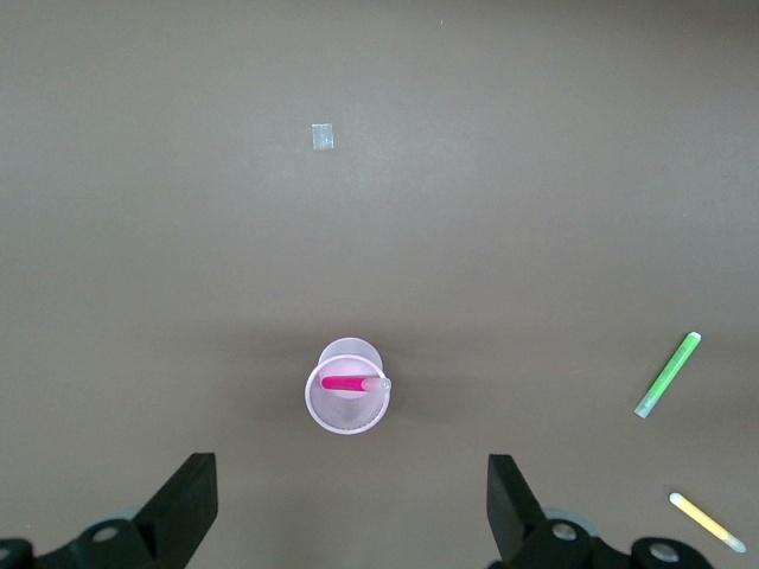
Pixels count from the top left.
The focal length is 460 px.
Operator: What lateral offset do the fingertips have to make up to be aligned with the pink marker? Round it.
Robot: 5 cm left
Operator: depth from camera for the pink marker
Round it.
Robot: 55 cm
